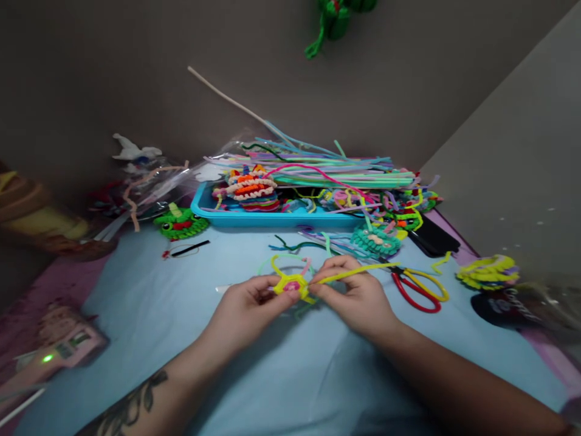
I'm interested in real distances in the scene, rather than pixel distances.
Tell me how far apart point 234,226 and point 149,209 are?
0.17 m

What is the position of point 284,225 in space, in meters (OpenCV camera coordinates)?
(-0.012, 0.022, 0.404)

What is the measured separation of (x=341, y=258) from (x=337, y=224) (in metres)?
0.16

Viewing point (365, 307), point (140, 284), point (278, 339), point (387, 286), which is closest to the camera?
point (365, 307)

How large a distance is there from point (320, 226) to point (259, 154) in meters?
0.24

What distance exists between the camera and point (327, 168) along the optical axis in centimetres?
39.4

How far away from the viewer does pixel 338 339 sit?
0.26m

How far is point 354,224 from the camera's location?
0.39m

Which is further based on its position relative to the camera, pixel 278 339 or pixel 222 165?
pixel 222 165

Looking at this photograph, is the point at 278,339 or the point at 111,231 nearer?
the point at 278,339

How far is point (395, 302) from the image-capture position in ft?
1.04

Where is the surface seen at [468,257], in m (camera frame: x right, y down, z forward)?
(0.380, 0.112, 0.400)

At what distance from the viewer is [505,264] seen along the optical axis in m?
0.31

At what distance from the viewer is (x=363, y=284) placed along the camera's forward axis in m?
0.22

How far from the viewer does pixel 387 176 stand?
0.39 m

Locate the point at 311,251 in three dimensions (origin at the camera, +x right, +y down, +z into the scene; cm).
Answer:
(4.1, 8.5, 37.2)

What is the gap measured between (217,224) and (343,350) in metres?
0.34

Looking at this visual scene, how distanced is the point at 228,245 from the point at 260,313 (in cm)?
19.1

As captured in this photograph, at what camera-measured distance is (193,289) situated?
302mm

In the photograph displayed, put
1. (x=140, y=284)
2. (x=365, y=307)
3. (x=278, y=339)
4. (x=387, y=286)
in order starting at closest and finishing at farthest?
(x=365, y=307)
(x=278, y=339)
(x=140, y=284)
(x=387, y=286)

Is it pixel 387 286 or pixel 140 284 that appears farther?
pixel 387 286

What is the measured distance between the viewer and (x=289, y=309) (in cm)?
29.0

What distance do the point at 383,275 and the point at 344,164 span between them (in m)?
0.30
